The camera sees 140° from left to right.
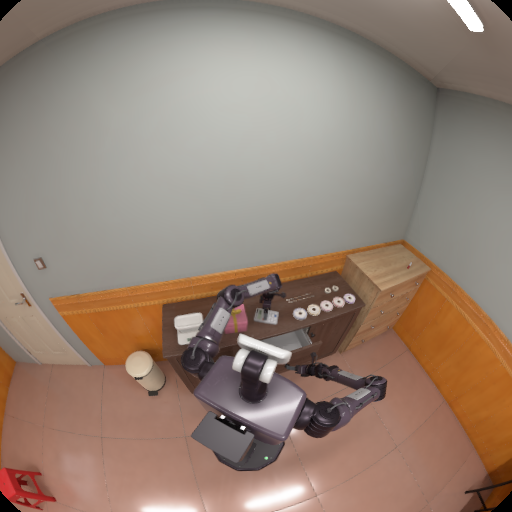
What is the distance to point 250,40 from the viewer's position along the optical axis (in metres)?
0.612

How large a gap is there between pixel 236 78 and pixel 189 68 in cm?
22.5

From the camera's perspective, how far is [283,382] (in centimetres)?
51.5

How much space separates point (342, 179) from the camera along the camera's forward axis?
1.213 m

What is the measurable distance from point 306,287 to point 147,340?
137.2 centimetres

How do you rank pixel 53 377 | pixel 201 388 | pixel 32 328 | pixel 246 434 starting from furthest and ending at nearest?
pixel 53 377 > pixel 32 328 > pixel 201 388 > pixel 246 434

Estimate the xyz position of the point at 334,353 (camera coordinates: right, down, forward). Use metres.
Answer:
(0.794, 0.987, 1.862)

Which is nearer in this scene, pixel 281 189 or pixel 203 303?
pixel 281 189

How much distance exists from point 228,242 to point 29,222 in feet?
4.228

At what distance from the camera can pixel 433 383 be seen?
1371 millimetres

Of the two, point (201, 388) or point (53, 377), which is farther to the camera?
point (53, 377)

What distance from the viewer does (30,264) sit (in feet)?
2.659

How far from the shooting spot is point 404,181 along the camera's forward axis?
4.544 feet

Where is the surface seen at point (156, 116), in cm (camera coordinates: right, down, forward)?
(-44.9, -63.0, 72.5)

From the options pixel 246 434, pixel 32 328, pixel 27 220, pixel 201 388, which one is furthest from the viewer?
pixel 32 328

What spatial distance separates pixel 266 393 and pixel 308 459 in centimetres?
135.7

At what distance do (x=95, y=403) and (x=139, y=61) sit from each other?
8.313 ft

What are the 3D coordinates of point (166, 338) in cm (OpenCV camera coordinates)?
(-53.5, 49.3, 110.8)

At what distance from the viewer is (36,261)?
0.811m

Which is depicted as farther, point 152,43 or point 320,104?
point 320,104

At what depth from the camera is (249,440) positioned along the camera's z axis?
0.361 meters

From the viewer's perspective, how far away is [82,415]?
1.046 metres

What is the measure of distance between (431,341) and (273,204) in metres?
2.092
